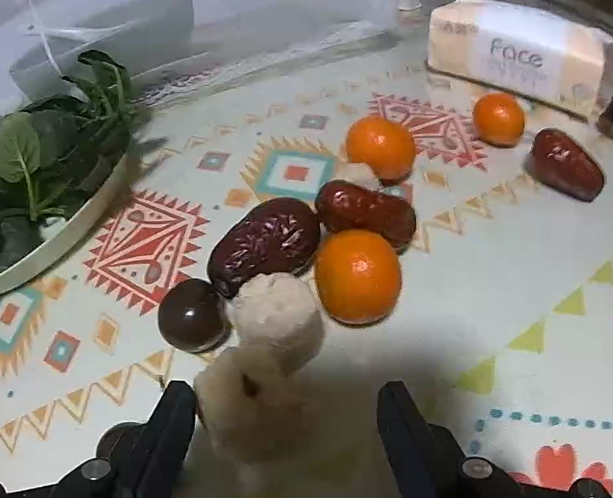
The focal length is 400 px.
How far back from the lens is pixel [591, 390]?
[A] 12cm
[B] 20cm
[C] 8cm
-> A
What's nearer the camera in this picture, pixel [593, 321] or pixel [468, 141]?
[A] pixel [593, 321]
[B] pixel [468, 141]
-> A
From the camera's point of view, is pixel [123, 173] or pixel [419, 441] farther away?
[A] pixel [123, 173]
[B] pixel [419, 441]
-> A
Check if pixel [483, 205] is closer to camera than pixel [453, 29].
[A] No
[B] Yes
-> B
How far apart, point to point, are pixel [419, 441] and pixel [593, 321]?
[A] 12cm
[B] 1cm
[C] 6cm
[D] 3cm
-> A
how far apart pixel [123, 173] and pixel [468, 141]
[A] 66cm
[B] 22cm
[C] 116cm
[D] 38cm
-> B
